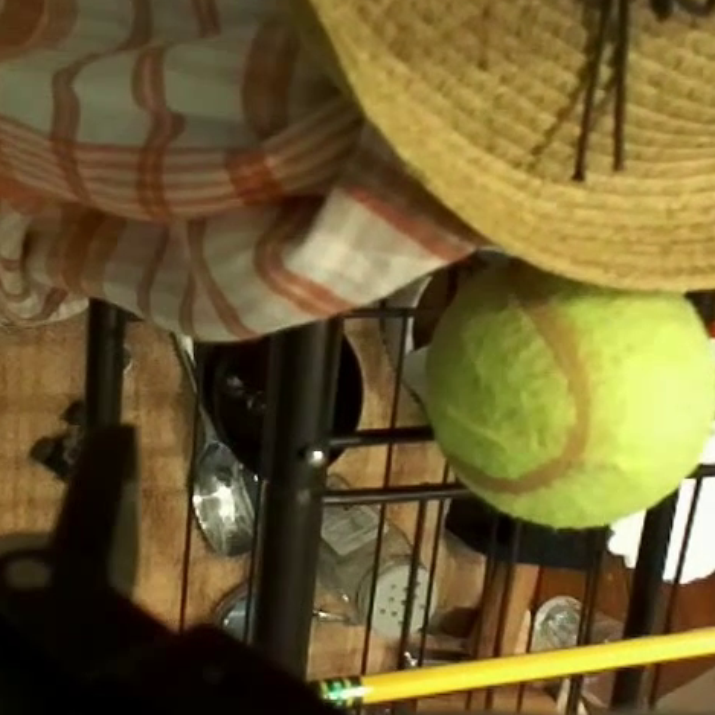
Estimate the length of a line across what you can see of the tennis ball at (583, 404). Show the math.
Real span ~ 6.0 cm
Endpoints: (426, 373), (710, 429)
Span in the image = sqrt((710 - 426)**2 + (429 - 373)**2) = 289 px
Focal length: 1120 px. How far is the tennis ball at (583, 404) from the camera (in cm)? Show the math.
Distance from the camera = focal length * real span / span in the image = 1120 * 6.0 / 289 = 23.3 cm
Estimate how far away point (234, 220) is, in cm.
23.5
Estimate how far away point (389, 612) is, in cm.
55.9
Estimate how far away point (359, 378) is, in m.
0.59
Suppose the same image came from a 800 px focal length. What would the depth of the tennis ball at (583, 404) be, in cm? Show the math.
Distance from the camera = focal length * real span / span in the image = 800 * 6.0 / 289 = 16.6 cm
